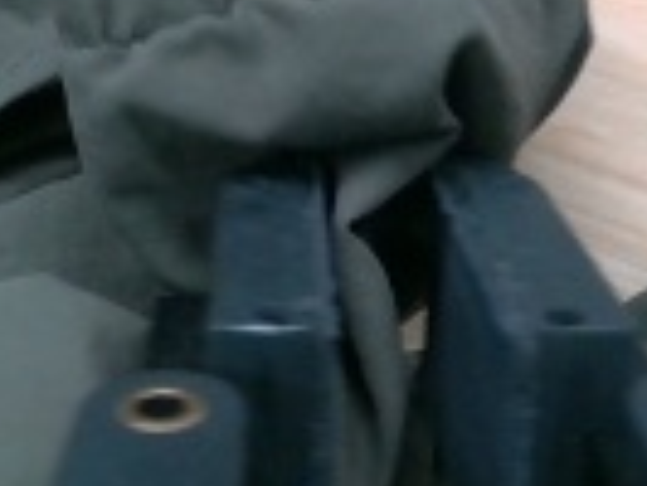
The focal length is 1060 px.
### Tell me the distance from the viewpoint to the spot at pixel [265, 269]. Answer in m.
0.083

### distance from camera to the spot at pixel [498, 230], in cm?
9.1

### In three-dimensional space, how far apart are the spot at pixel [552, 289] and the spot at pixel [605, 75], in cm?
14.0

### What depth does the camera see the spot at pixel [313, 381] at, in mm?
75

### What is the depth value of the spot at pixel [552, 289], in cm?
8.1

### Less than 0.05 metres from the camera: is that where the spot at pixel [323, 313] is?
no

